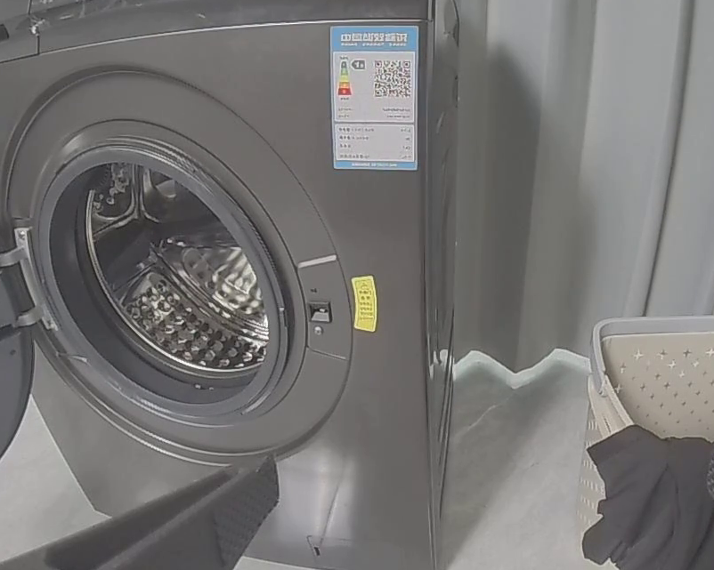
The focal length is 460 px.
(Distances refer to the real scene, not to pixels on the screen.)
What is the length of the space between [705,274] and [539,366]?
0.453m

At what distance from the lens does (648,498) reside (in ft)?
1.213

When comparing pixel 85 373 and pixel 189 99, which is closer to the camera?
pixel 189 99

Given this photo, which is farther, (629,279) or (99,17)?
(629,279)

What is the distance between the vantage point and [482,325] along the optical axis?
1056 millimetres

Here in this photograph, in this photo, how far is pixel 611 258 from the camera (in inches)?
35.31

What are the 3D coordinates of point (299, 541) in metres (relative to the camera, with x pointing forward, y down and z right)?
(0.630, 0.361, -0.094)

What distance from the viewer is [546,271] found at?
3.038ft

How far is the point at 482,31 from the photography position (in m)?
0.781

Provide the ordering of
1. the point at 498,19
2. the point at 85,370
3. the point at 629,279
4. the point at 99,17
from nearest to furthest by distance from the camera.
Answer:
the point at 99,17
the point at 85,370
the point at 498,19
the point at 629,279

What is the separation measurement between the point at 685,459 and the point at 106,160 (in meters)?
0.617

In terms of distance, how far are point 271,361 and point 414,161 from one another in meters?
0.257

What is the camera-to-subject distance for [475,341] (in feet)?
3.541

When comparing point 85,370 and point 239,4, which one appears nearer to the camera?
point 239,4

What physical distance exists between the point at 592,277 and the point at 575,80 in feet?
1.459

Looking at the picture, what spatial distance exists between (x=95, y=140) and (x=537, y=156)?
2.338ft

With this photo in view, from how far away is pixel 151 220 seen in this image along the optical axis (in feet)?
2.721

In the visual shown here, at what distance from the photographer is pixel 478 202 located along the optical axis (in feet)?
2.993

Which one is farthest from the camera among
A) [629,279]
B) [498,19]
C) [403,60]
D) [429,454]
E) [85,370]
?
[629,279]

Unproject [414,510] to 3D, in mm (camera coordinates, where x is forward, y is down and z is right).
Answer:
(541, 277, 59)

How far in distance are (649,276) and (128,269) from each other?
3.320 ft

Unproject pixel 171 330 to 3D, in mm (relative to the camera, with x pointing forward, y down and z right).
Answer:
(687, 69, -274)

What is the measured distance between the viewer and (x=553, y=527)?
674mm
